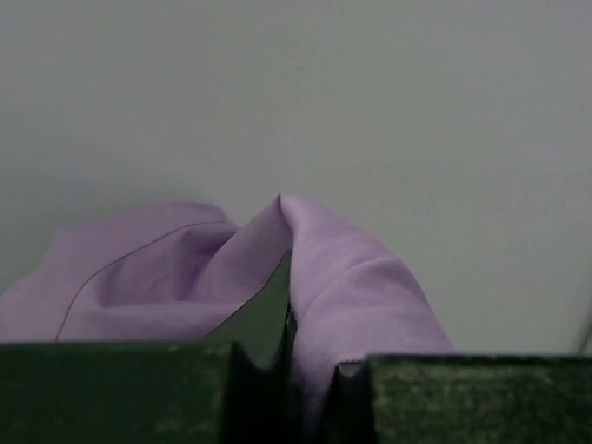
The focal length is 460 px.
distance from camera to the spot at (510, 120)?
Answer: ~408 mm
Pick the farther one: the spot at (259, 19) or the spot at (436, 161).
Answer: The spot at (436, 161)
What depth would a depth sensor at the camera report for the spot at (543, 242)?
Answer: ~532 mm
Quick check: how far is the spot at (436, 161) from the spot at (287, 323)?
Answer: ~326 mm
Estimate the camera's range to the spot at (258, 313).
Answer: ~92 mm
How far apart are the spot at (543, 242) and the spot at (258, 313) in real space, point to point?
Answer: ~532 mm
